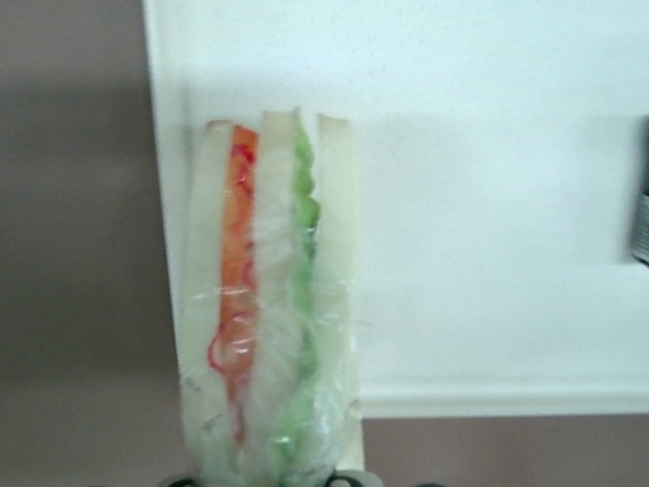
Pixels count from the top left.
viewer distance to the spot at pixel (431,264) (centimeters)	26.5
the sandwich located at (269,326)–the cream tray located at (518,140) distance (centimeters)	17.1
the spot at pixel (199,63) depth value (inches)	8.8
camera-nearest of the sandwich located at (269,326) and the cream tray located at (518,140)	sandwich
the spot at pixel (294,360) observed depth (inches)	4.9
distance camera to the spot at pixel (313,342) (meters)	0.128
